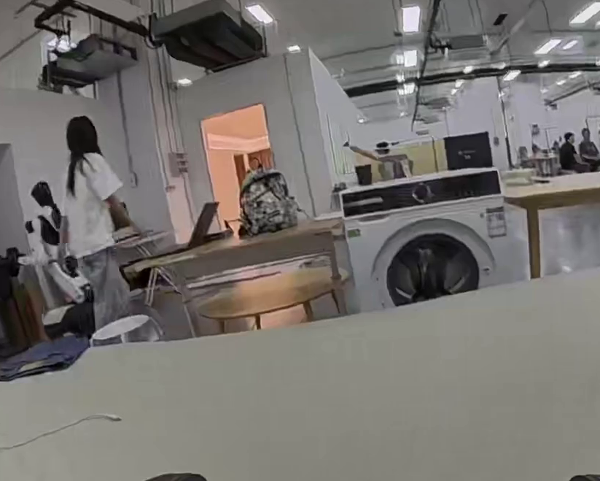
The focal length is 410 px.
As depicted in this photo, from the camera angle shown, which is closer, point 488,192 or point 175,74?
point 488,192

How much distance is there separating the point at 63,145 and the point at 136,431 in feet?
19.499

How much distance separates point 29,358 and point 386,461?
116.1cm

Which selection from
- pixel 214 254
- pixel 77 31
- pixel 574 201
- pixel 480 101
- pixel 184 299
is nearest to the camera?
pixel 574 201

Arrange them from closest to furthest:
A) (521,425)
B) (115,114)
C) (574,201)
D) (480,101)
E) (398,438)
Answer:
(521,425) < (398,438) < (574,201) < (115,114) < (480,101)

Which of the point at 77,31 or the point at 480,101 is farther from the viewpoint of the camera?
the point at 480,101

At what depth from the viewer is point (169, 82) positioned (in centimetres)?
659.1

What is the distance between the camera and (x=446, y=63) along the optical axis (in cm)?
768.7

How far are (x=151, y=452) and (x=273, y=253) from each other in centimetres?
119.7

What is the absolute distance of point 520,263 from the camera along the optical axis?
1417 mm

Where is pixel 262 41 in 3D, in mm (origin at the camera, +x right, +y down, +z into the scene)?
(-709, -3214, 6356)

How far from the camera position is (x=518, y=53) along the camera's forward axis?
7.105 m

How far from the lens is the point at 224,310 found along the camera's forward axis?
1.874m

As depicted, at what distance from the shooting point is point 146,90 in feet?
20.152

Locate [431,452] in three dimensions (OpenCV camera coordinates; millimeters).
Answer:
(149, 249, 426)

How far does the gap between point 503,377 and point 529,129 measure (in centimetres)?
793.4

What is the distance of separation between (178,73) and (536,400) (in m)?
7.512

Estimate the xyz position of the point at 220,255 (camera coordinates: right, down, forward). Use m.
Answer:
(-0.341, 0.061, 1.769)

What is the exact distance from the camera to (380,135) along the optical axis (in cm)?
808.9

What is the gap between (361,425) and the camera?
1.709ft

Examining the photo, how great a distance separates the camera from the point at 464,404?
500 millimetres

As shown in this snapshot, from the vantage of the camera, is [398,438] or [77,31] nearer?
[398,438]

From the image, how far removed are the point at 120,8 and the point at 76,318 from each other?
3.408 meters
